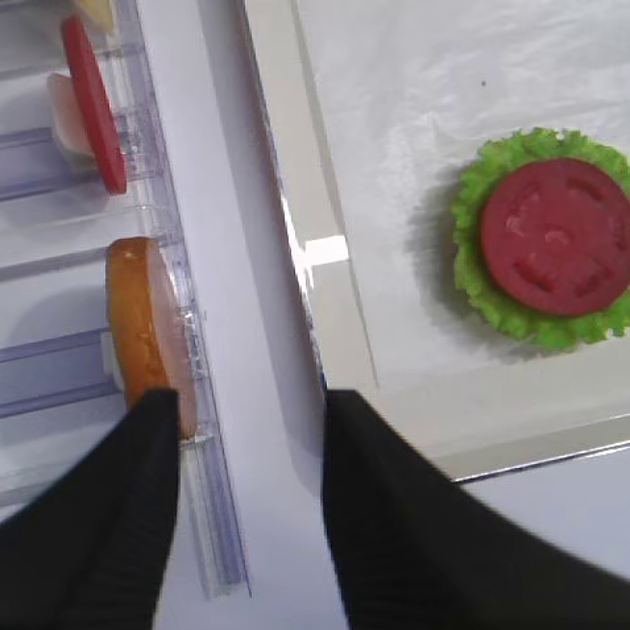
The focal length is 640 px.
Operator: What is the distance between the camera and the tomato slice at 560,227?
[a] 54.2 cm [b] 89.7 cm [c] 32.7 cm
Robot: [c] 32.7 cm
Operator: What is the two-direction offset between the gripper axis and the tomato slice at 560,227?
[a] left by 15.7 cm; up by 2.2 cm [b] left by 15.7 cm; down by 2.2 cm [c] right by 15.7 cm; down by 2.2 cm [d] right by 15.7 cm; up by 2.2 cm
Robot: [c] right by 15.7 cm; down by 2.2 cm
